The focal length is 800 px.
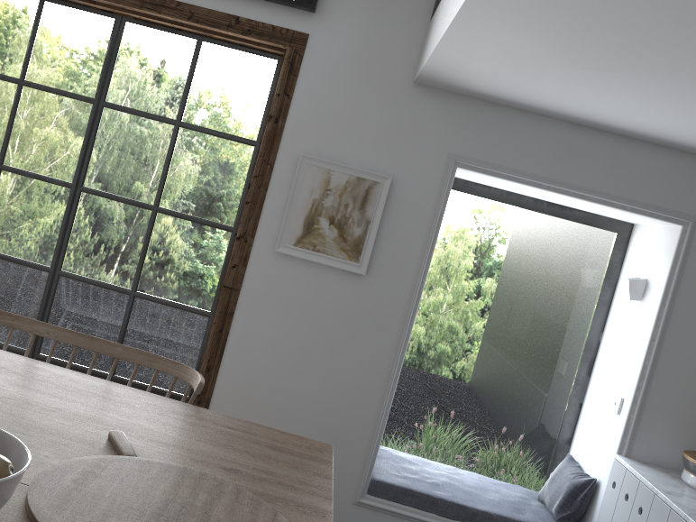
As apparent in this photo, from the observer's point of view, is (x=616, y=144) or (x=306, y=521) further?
(x=616, y=144)

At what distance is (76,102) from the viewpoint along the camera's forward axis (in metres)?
3.80

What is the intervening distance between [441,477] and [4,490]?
9.98 ft

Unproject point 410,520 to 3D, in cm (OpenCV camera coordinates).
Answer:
(29, 121, 381)

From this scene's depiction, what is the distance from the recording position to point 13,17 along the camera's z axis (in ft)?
12.4

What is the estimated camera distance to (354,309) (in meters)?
3.75

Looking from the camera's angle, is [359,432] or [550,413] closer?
[359,432]

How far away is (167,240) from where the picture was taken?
3853 millimetres

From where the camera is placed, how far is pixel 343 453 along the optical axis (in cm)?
379

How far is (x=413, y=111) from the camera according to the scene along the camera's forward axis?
12.1 ft

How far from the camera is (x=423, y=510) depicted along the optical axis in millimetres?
3824

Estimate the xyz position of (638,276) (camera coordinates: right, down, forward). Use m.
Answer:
(1.43, 0.07, 4.10)

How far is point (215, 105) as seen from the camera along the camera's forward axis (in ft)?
12.5

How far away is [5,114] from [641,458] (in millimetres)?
3436

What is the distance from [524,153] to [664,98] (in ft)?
3.07

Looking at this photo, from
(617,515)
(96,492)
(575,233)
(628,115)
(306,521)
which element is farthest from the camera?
(575,233)

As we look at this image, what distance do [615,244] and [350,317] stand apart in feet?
5.09

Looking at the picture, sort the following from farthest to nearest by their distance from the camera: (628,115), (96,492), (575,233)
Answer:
(575,233) > (628,115) > (96,492)

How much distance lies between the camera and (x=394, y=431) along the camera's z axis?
4394 millimetres

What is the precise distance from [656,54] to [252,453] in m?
1.62

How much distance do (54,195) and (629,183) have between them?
272cm

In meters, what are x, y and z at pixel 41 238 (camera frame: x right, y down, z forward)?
(-1.52, -0.11, 3.84)

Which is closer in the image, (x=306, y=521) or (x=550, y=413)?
(x=306, y=521)
